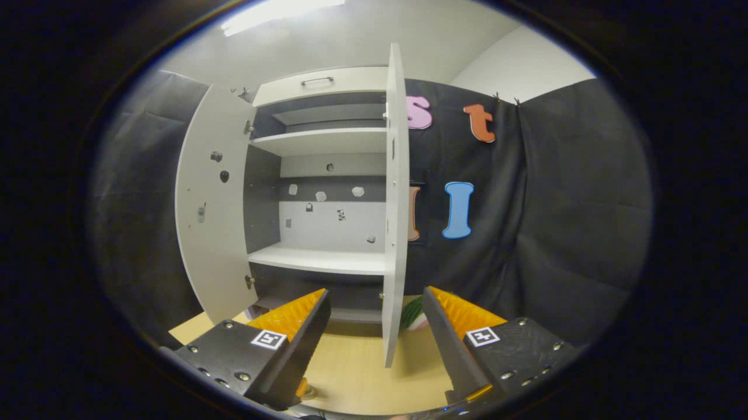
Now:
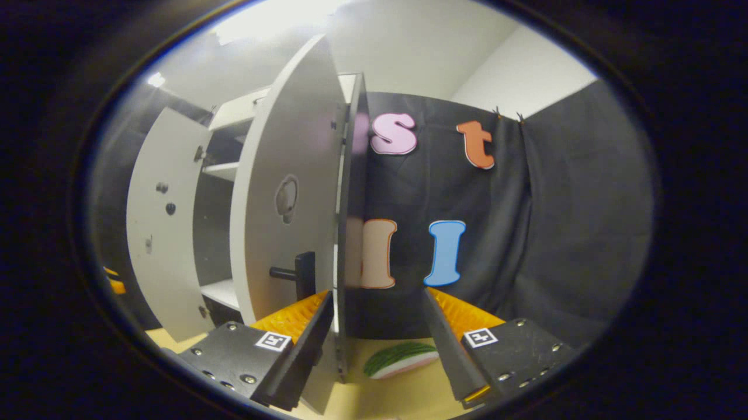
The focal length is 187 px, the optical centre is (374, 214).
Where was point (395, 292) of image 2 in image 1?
[419, 244]
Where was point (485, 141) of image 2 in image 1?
[487, 120]
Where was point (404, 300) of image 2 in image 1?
[426, 251]
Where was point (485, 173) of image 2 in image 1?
[487, 146]
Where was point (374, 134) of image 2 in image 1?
hidden
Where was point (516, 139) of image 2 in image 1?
[513, 119]
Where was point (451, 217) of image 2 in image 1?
[462, 179]
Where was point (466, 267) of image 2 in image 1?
[475, 223]
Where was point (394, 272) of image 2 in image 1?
[419, 226]
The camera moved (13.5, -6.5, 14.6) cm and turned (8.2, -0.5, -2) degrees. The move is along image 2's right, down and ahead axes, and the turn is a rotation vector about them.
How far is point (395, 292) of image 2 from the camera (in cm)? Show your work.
Same point in image 1: (419, 244)
Lens distortion: too large to triangulate
Estimated depth ~ 70.8 cm
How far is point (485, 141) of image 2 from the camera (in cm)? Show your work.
Same point in image 1: (487, 120)
Lens distortion: too large to triangulate
Estimated depth ~ 70.4 cm
